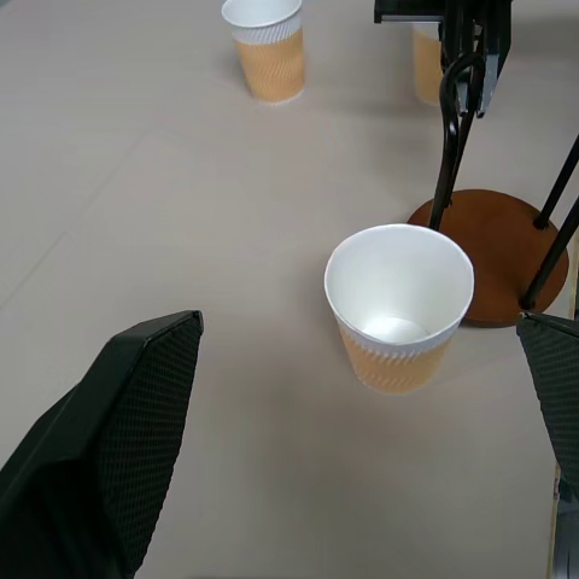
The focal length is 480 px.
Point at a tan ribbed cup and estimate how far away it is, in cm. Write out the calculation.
Position in the image: (267, 30)
Edges: (238, 53), (303, 47)
Span in pixels = sqrt((303 - 238)^2 + (53 - 47)^2) = 65 px
Real span: about 6.0 cm
Depth = focal length * real span / span in pixels = 480 * 6.0 / 65 = 44.3 cm
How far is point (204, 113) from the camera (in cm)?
47.5
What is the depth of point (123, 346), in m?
0.076
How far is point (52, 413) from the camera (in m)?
0.065
